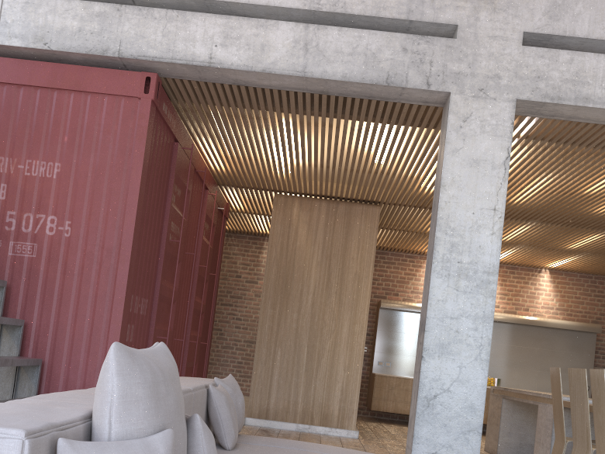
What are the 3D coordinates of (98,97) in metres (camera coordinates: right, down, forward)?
(-1.70, -1.07, 5.85)

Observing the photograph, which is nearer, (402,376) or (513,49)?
(513,49)

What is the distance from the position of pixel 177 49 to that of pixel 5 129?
1.58 meters

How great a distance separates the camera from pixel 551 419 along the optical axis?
691 centimetres

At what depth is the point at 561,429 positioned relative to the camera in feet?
20.0

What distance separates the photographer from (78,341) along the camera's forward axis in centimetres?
546

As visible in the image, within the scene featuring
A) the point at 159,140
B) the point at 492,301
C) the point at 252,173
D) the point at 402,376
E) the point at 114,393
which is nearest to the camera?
the point at 114,393

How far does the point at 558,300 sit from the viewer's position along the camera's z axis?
13150 mm

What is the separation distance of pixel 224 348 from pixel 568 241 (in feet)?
21.4

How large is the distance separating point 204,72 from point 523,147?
122 inches

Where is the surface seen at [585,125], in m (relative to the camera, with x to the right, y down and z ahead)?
(2.45, -0.86, 6.06)

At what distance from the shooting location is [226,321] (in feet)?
43.2

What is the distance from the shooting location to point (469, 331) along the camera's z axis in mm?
5298

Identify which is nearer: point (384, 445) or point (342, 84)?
point (342, 84)

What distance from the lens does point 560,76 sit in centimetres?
567

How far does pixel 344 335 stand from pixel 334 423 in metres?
1.20

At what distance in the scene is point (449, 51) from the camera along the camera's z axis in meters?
5.73

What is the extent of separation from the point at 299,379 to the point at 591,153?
4.60 m

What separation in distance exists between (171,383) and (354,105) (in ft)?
15.4

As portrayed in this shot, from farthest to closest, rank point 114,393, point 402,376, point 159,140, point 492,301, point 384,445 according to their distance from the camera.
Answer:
point 402,376, point 384,445, point 159,140, point 492,301, point 114,393

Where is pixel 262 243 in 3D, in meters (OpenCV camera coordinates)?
(-0.79, 0.33, 13.47)

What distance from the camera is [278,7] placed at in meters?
5.85

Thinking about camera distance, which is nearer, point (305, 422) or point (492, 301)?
point (492, 301)
